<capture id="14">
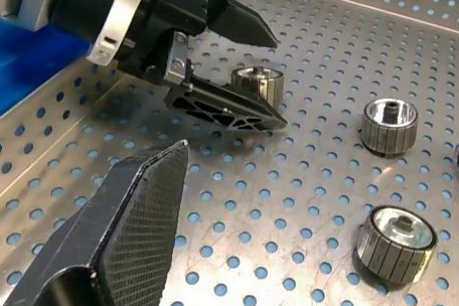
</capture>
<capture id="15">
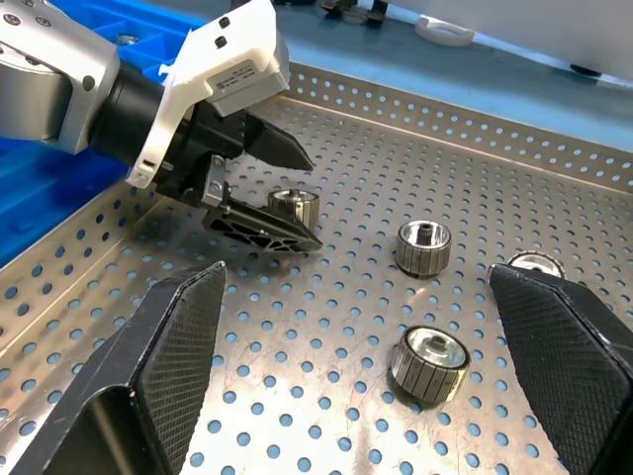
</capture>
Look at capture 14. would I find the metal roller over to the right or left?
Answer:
Right
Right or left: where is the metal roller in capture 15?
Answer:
Right
